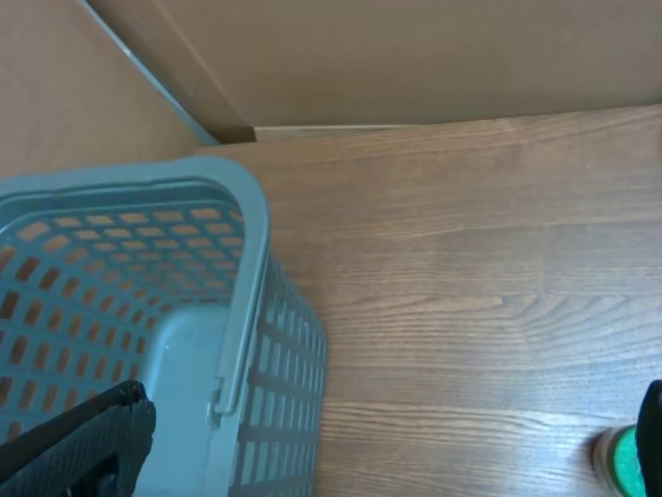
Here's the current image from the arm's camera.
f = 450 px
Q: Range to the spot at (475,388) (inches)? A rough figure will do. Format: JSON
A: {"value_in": 18}
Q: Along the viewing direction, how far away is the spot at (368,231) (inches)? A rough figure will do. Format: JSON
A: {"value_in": 23}
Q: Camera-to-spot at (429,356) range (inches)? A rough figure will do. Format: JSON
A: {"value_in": 20}
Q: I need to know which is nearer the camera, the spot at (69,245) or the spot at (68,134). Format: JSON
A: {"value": "spot at (69,245)"}
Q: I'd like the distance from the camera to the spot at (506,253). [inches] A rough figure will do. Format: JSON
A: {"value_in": 20}
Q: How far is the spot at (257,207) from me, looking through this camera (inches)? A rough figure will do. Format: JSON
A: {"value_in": 12}
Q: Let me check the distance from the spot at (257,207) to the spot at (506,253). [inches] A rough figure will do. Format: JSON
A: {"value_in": 13}
